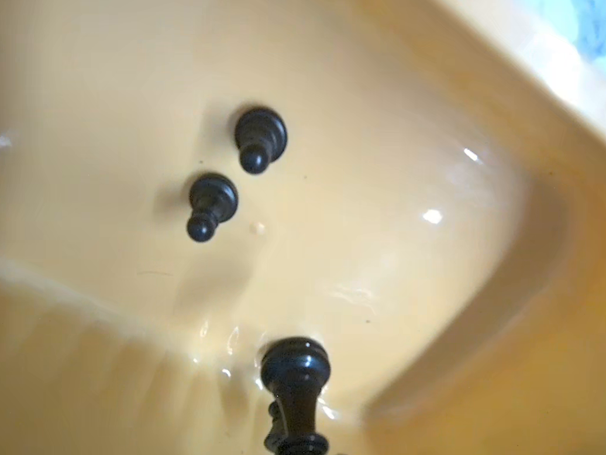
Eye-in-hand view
Input: how far away is the spot at <426, 225> from the camera in this shot
In cm, please.
Output: 13.8 centimetres
Input: How far from the camera would you say the yellow tray located at <47, 54> is? In cm, please.
Output: 11.7 centimetres
Input: Depth ordering question: the spot at <400, 245> in front of the spot at <50, 2> relative to the camera? Answer yes or no.
Output: no
Input: Give an estimate of the distance between the spot at <315, 39> and the yellow tray located at <47, 54>. In cm, please.
Output: 7.7 centimetres
